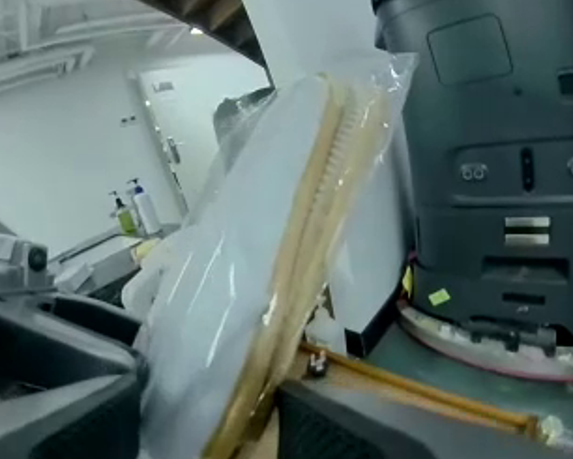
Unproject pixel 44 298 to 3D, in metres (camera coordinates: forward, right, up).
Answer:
(0.143, -0.162, -0.047)

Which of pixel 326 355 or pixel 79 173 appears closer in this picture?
pixel 326 355

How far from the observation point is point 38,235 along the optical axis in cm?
211.1

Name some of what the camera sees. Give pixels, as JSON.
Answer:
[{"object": "parcel", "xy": [248, 257]}]

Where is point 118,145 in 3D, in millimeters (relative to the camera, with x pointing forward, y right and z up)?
(2709, -1803, 974)

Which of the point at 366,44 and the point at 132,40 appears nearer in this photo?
the point at 366,44

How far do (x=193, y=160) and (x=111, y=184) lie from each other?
3.495ft

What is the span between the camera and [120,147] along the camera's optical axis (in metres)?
2.726

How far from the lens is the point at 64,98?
226.8cm

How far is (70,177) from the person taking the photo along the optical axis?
2347mm

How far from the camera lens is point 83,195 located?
2.440m

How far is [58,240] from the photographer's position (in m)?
2.257

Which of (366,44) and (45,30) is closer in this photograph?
(366,44)

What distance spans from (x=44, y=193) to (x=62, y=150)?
0.500 meters

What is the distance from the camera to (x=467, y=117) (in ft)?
1.869

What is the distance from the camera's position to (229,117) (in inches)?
76.54

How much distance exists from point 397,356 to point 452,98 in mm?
710

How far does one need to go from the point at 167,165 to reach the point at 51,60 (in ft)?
5.585
